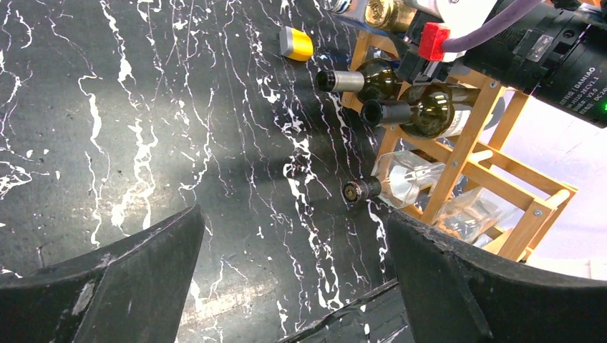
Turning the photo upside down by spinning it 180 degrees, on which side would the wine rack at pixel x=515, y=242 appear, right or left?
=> left
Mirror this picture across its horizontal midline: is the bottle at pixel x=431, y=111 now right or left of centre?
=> right
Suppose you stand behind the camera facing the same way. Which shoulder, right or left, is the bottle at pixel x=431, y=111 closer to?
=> right
